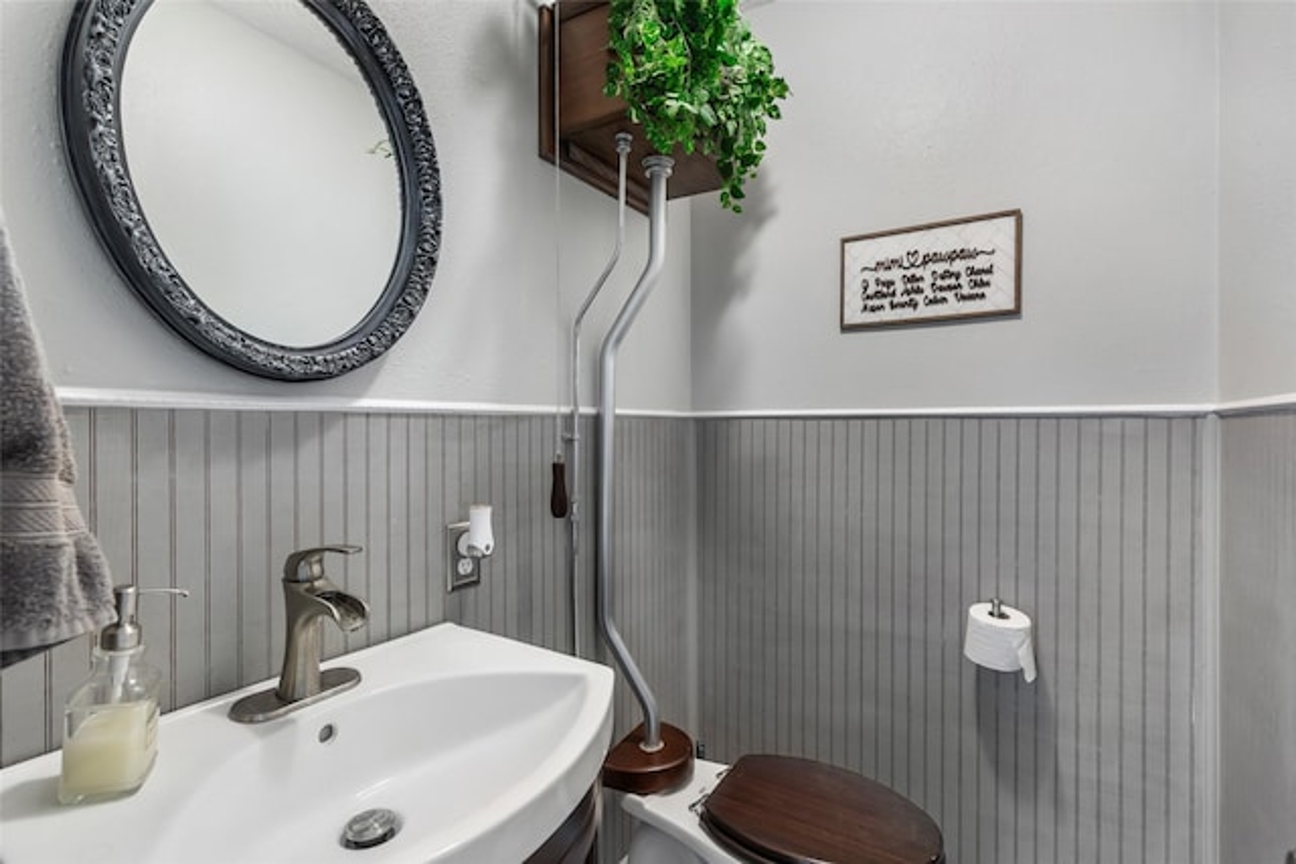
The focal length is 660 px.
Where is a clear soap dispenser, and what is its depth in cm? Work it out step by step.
Location: (112, 711)
Opposite edges: (94, 800), (138, 589)
Apparent span = sqrt((138 - 94)**2 + (800 - 589)**2) = 216 px
Actual span ~ 16.8 cm
Distance = focal length * actual span / apparent span = 660 * 16.8 / 216 = 51.3 cm
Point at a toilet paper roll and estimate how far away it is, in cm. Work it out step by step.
Location: (1001, 640)
Opposite edges: (968, 614), (1033, 666)
Apparent span = sqrt((1033 - 968)**2 + (666 - 614)**2) = 83 px
Actual span ~ 13.2 cm
Distance = focal length * actual span / apparent span = 660 * 13.2 / 83 = 105.0 cm
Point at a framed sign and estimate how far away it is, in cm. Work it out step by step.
Location: (932, 272)
Opposite edges: (843, 290), (1019, 255)
Apparent span = sqrt((1019 - 843)**2 + (290 - 255)**2) = 179 px
Actual span ~ 32.2 cm
Distance = focal length * actual span / apparent span = 660 * 32.2 / 179 = 118.7 cm
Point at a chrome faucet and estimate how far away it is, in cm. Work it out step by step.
Location: (306, 638)
Opposite edges: (282, 715), (337, 547)
Apparent span = sqrt((337 - 282)**2 + (715 - 547)**2) = 177 px
Actual span ~ 17.0 cm
Distance = focal length * actual span / apparent span = 660 * 17.0 / 177 = 63.4 cm
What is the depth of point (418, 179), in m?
0.82
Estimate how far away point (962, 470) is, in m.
1.16
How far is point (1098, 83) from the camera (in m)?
1.07
